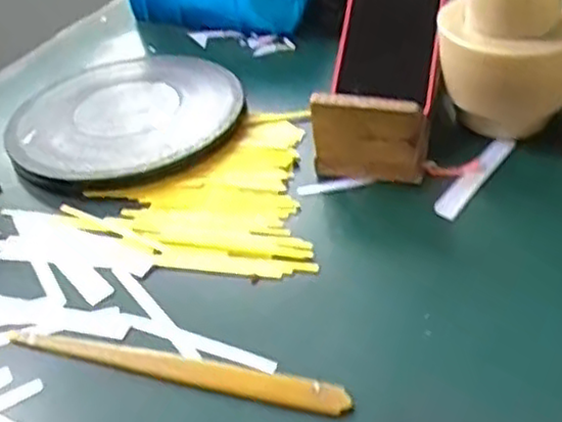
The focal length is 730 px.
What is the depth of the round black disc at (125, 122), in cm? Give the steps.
Endpoints: (7, 154), (243, 87)
Real span ≈ 21.9 cm
Span in the image = √((243 - 7)² + (154 - 87)²) = 245 px
Depth = focal length · real span / span in the image = 730 · 21.9 / 245 = 65.3 cm
